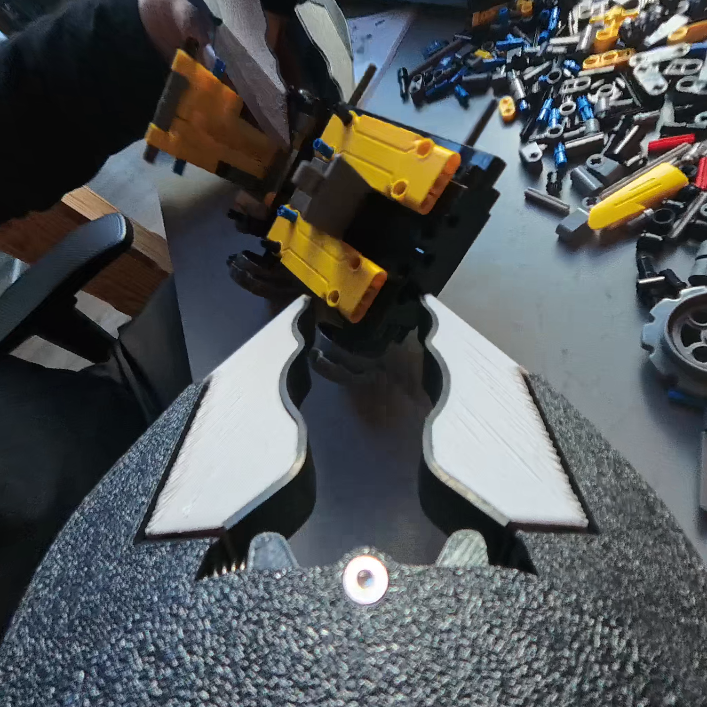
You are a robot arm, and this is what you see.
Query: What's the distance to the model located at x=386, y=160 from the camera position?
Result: Approx. 13.5 cm
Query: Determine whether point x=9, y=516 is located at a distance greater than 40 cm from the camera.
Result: No
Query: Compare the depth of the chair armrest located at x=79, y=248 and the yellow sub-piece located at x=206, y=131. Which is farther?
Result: The chair armrest
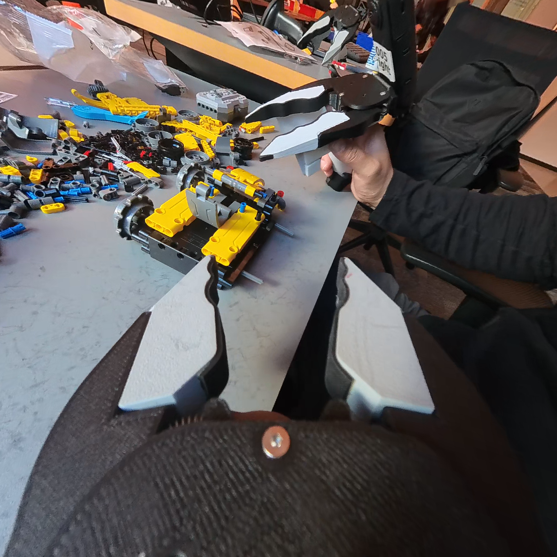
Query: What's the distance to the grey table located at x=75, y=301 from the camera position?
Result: Approx. 16.1 cm
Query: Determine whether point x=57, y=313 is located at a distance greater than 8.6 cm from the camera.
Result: Yes
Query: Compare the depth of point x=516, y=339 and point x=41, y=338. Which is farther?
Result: Point x=516, y=339
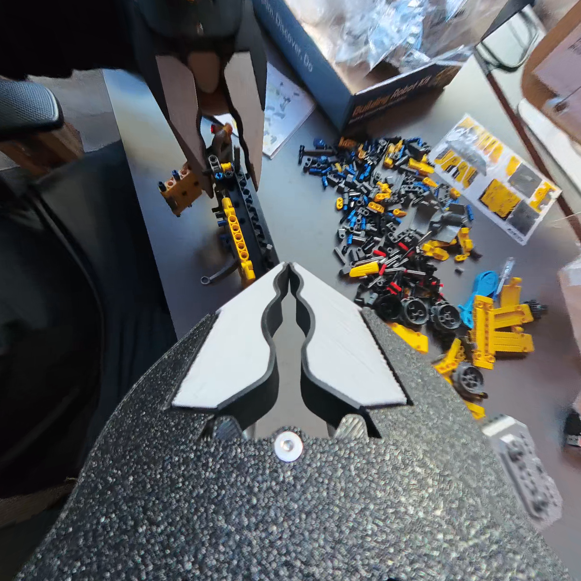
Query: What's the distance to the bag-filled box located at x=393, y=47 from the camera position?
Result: Approx. 32.8 cm
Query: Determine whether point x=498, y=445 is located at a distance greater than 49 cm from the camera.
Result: No
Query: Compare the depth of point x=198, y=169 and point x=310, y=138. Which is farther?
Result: Point x=310, y=138
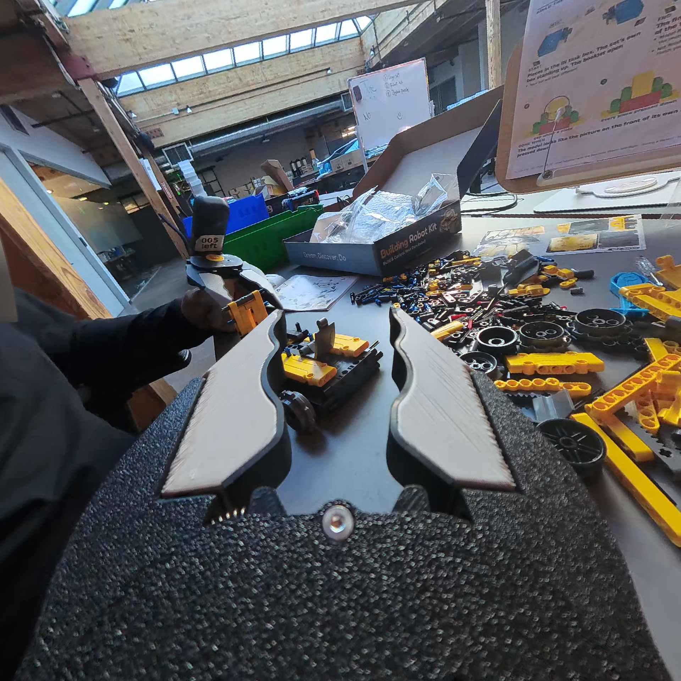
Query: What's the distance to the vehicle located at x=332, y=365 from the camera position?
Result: Approx. 26.3 cm
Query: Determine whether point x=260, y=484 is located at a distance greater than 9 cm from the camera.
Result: No
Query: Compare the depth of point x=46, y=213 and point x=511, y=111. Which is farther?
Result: Point x=46, y=213
